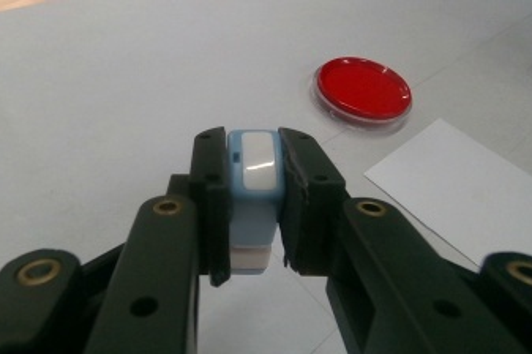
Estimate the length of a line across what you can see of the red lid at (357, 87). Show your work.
Physical span ≈ 7.6 cm
Edge pixels: (317, 74), (410, 105)
Span in pixels = √((410 − 317)² + (105 − 74)²) = 98 px
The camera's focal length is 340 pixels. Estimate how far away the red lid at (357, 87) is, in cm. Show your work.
Depth = focal length × physical span ÷ span in pixels = 340 × 7.6 ÷ 98 = 26.4 cm
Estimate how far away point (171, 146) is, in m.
0.236
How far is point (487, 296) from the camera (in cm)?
6.3
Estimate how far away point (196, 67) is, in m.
0.294
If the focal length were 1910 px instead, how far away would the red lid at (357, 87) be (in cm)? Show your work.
Depth = focal length × physical span ÷ span in pixels = 1910 × 7.6 ÷ 98 = 148.1 cm
